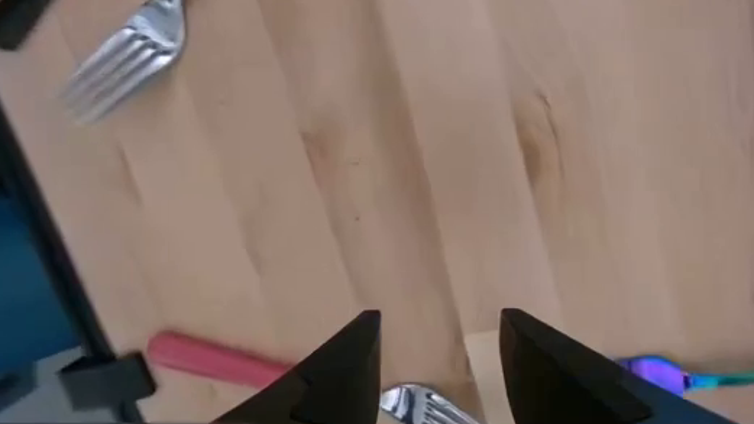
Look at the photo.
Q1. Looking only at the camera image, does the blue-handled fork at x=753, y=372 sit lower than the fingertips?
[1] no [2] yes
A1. 2

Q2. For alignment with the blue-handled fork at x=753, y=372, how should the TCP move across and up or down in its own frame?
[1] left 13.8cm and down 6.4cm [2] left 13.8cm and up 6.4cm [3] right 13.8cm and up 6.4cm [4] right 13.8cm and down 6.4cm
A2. 4

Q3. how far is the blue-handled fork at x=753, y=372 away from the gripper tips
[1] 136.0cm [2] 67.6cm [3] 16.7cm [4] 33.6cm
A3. 3

